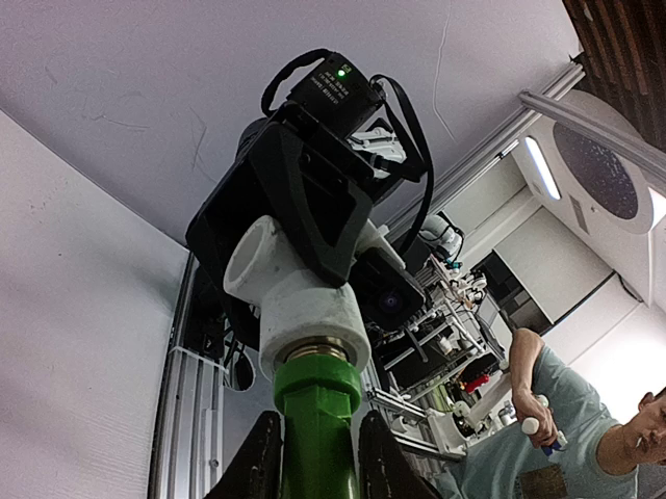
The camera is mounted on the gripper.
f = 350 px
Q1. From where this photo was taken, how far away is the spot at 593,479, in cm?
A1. 56.2

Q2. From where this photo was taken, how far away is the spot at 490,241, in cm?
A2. 572.5

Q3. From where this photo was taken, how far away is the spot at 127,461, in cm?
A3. 31.6

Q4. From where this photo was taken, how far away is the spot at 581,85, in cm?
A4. 214.1

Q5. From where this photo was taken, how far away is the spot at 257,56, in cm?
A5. 53.9

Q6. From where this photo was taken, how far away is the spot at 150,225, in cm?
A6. 64.5

